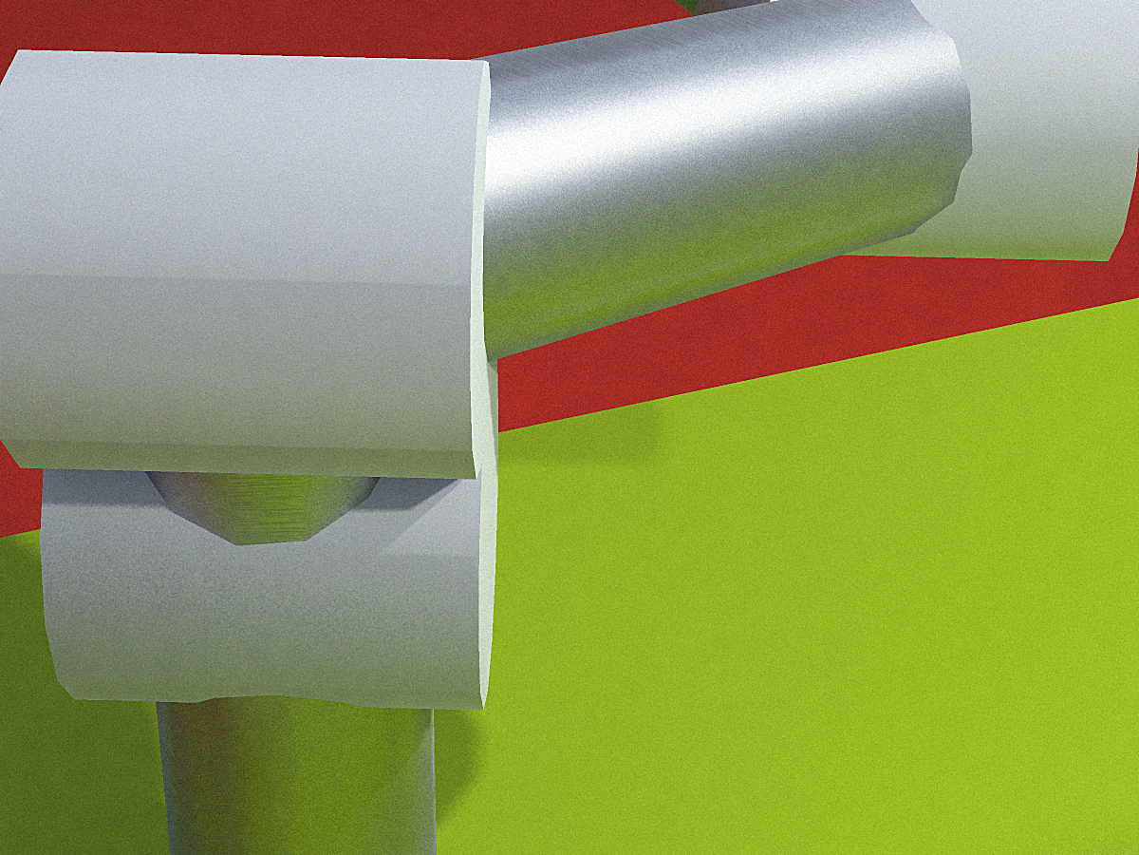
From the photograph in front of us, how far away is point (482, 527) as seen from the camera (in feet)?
1.97

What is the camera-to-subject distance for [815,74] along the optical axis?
652 mm

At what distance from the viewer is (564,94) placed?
0.60 m

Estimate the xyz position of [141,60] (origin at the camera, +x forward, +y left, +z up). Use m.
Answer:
(0.550, 0.095, 0.081)

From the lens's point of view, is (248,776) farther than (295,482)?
Yes

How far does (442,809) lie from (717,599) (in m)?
0.15

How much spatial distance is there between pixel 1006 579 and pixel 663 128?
15.32 inches

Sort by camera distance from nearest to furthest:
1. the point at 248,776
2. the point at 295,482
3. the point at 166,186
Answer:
the point at 166,186
the point at 295,482
the point at 248,776

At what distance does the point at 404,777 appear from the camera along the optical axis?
65.4 centimetres

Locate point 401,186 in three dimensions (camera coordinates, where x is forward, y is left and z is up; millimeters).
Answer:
(523, 36, 51)

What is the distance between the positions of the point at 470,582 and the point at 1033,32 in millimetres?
236

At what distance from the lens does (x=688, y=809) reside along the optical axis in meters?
0.83

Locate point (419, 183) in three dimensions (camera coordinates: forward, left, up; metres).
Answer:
(0.523, 0.032, 0.051)

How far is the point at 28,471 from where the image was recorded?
87.85 inches

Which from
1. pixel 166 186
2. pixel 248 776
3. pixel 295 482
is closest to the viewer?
pixel 166 186

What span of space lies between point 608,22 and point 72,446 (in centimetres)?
261.2

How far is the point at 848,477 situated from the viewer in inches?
39.62

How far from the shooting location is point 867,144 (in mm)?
662

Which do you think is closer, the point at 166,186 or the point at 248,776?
the point at 166,186

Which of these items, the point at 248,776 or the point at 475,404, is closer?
the point at 475,404

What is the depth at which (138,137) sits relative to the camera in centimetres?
52.9

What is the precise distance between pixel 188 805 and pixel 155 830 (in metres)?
0.17

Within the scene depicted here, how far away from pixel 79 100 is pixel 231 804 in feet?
0.66
